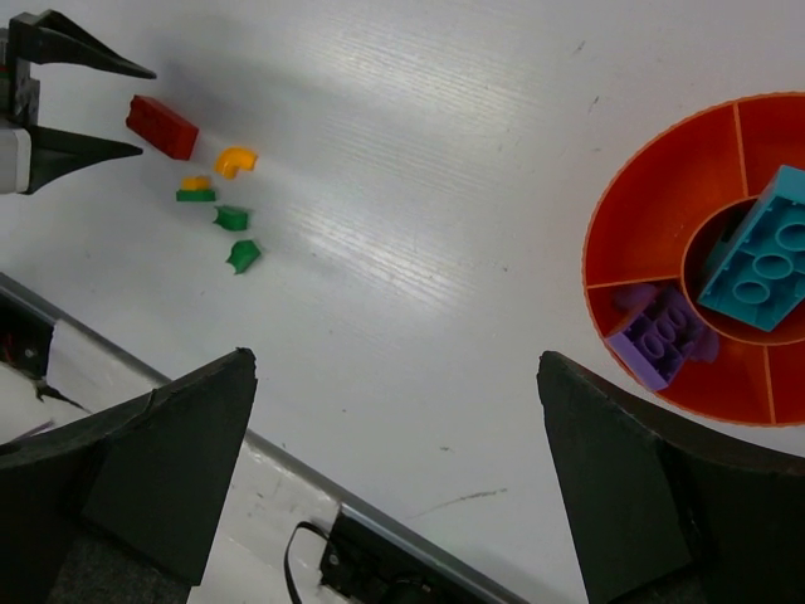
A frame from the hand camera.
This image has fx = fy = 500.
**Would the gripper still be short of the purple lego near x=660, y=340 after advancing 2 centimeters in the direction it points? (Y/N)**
Y.

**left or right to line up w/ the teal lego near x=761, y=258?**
Right.

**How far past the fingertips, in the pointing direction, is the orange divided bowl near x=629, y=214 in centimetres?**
Approx. 12.0 centimeters.

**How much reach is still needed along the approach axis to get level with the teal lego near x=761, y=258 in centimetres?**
Approx. 5.8 centimeters.

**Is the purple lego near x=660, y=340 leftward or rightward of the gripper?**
Right.

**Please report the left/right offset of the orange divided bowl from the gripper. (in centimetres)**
11.9 centimeters right.

